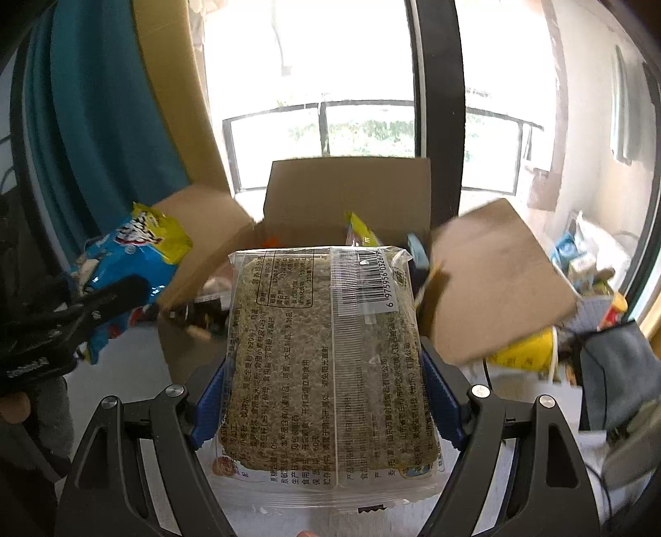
distance from the point at <171, 310> to the yellow tub at pixel <533, 355> is roughly 41.0 cm
Along the viewing axis, the point at <177, 146> lies beyond the yellow tub at pixel <533, 355> by 7.8 cm.
In camera coordinates, the point at <171, 310> has a depth of 21.9 cm.
From where the picture was taken, the cardboard box at pixel <347, 190> is about 36.4 cm away.
Comparing the point at <479, 268> and the point at <307, 150>, the more distant object is the point at <307, 150>.
